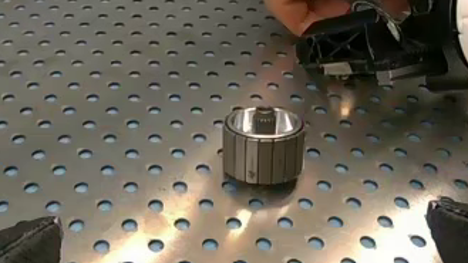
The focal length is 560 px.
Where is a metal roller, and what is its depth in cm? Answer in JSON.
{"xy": [262, 137], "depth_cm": 22.5}
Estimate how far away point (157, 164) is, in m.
0.249
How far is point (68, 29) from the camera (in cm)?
32.4
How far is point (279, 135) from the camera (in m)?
0.225
